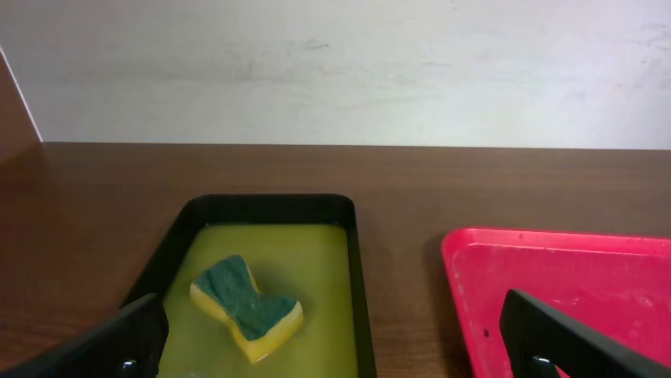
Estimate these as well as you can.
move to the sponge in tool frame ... left 5.6 cm; down 13.1 cm; forward 12.0 cm
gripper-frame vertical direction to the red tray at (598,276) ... down
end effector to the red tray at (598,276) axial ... 19.7 cm
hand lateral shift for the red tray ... right 26.4 cm
